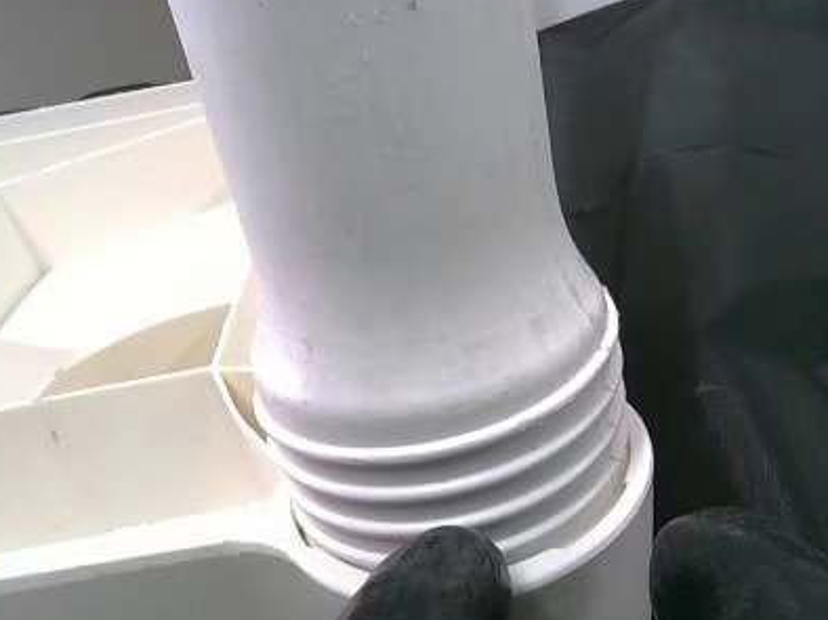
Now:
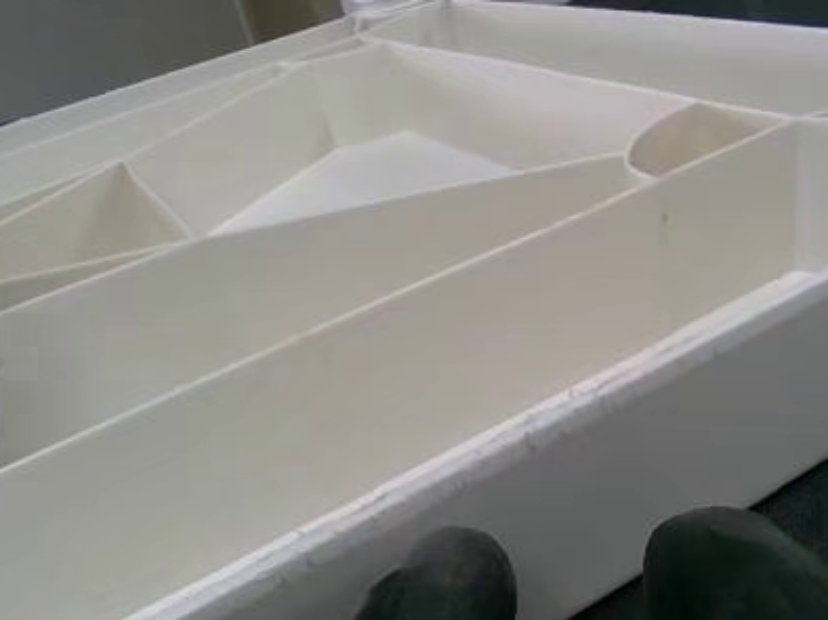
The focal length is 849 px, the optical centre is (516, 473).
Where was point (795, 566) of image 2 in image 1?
on the gripper
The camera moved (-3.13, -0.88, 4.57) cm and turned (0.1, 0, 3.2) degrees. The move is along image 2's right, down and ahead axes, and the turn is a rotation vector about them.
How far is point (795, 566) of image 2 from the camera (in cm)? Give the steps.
Match in image 1: it moves with the camera, so can't triangulate
Depth ≈ 7.7 cm
